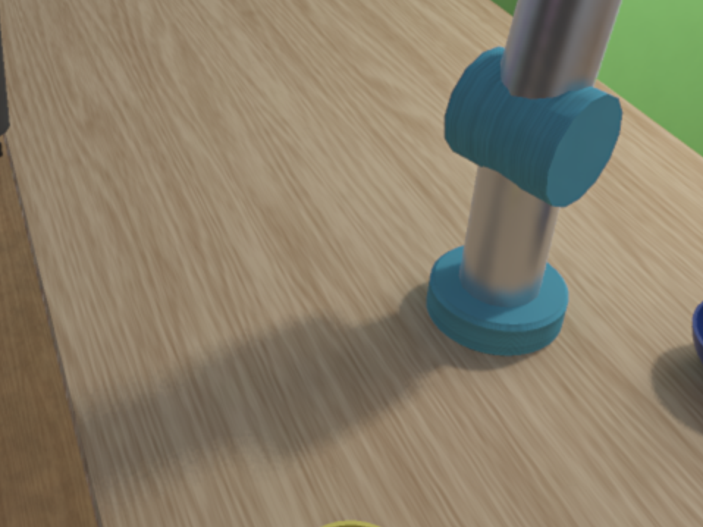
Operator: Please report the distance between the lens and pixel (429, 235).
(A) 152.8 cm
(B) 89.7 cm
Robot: (B)
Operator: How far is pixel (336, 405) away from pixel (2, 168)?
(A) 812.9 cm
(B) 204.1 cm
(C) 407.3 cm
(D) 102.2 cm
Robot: (B)
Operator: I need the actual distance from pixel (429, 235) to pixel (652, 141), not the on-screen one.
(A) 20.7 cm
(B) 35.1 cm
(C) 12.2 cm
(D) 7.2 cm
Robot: (B)
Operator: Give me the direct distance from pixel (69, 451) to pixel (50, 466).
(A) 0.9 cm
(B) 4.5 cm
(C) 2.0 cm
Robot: (B)
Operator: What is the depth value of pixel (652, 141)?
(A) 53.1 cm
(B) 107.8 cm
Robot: (B)
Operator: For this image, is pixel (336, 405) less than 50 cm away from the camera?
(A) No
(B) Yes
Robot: (A)
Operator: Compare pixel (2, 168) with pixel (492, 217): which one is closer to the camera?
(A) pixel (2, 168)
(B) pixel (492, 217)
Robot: (B)
